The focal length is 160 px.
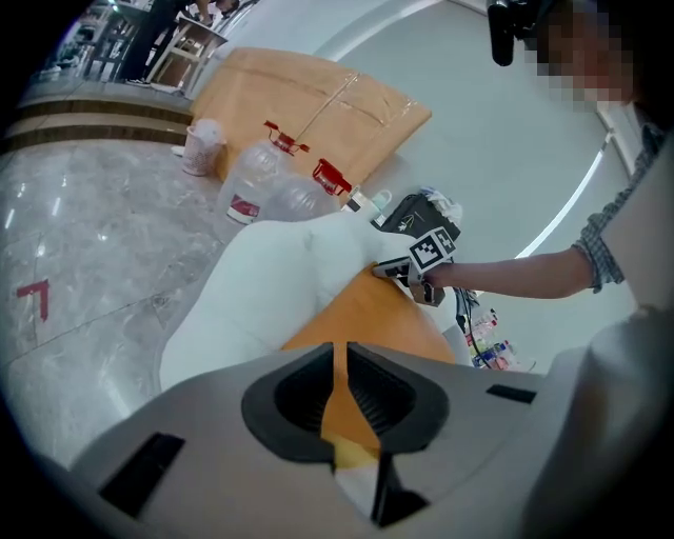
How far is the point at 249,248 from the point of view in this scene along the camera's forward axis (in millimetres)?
233

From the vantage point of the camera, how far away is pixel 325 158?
0.628 m

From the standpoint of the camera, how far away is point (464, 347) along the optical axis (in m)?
0.492

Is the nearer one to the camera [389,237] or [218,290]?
[218,290]

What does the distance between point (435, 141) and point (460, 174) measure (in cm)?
22.2

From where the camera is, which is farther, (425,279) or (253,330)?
(425,279)

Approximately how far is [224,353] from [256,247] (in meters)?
0.162

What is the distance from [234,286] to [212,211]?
2.443 ft

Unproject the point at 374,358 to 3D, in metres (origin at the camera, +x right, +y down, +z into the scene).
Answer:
(0.021, 0.053, 0.084)

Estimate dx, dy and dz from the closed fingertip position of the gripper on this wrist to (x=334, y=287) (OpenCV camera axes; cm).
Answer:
(-1.8, -0.5, 26.3)

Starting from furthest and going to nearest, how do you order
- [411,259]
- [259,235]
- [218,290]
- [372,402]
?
1. [411,259]
2. [259,235]
3. [218,290]
4. [372,402]

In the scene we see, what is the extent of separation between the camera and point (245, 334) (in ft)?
0.647

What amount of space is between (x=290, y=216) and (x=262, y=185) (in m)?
0.176

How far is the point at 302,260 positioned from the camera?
0.293m

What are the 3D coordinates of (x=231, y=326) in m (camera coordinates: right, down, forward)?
(-0.148, 0.083, 0.189)

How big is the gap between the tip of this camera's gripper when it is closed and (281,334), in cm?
17.2

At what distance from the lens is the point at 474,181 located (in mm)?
641

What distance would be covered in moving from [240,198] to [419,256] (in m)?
0.606

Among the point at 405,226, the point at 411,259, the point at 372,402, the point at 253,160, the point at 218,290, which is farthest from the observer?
the point at 405,226

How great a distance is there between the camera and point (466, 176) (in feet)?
2.132

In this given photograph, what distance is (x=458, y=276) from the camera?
0.915 ft

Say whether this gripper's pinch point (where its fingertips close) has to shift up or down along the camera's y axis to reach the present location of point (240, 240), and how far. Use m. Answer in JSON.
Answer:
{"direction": "up", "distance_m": 0.097}

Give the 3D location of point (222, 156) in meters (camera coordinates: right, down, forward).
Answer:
(-0.773, -0.744, 0.796)

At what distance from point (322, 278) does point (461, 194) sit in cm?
88.1

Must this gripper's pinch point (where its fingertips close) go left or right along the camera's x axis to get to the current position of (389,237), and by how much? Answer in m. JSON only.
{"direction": "right", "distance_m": 0.157}

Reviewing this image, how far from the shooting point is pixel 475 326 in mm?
674

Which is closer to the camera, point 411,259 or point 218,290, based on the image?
point 218,290
